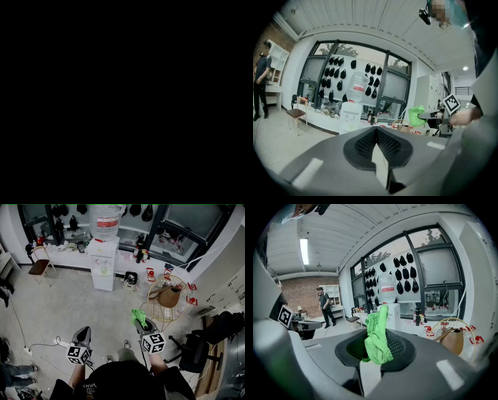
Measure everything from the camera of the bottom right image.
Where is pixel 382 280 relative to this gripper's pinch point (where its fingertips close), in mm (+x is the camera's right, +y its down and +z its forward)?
(104, -372, 745)

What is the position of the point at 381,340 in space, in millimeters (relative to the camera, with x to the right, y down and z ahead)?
(8, 56, 75)

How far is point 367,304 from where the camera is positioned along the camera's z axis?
2108mm

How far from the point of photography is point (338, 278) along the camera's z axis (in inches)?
127.08

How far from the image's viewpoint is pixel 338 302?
3.078 meters

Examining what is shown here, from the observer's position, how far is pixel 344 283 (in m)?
2.632

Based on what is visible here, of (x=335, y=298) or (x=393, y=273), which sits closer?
(x=393, y=273)

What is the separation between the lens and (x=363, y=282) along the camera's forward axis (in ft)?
6.663

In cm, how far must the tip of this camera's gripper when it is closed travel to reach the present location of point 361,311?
205.0

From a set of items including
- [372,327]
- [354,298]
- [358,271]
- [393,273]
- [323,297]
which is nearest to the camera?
[372,327]

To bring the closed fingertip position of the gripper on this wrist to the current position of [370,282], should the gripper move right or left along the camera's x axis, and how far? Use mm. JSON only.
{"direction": "left", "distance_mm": 205}

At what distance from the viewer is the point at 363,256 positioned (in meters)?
1.946

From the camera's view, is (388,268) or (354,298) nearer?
(388,268)

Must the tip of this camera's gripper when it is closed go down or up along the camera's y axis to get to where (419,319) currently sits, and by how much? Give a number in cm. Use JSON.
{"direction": "down", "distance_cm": 27.7}

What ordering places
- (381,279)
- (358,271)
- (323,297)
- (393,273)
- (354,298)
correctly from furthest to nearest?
(354,298), (358,271), (323,297), (393,273), (381,279)

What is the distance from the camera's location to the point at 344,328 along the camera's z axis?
6.177 feet

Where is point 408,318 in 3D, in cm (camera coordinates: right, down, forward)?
(75.1, 41.7, 122.7)

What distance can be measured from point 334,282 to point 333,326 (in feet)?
8.242

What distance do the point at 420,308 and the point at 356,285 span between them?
96.88 inches

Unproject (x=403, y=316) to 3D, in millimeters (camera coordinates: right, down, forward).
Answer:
(693, 376, 1338)

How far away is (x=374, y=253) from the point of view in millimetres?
1650

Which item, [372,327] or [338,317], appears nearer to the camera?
[372,327]

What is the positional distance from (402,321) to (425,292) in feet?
2.552

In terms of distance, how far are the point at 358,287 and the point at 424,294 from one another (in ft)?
7.402

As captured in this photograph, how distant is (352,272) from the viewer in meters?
2.668

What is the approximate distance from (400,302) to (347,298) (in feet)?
7.860

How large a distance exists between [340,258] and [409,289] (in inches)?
122.21
